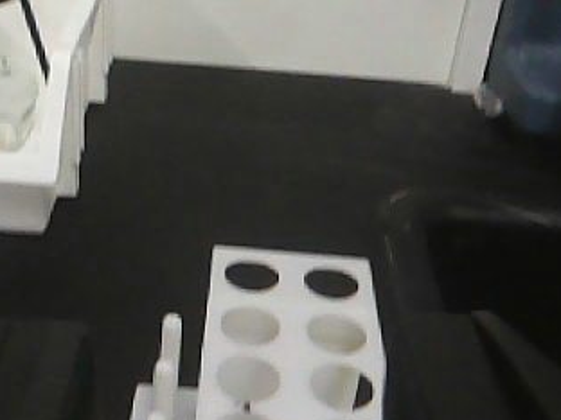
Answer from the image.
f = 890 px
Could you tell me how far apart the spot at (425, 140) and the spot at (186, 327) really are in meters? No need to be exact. 0.28 metres.
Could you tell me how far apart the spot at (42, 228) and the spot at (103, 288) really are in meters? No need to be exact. 0.06 metres.
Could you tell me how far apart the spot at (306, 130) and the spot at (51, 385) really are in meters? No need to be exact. 0.60 metres.
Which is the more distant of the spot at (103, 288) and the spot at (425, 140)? The spot at (425, 140).
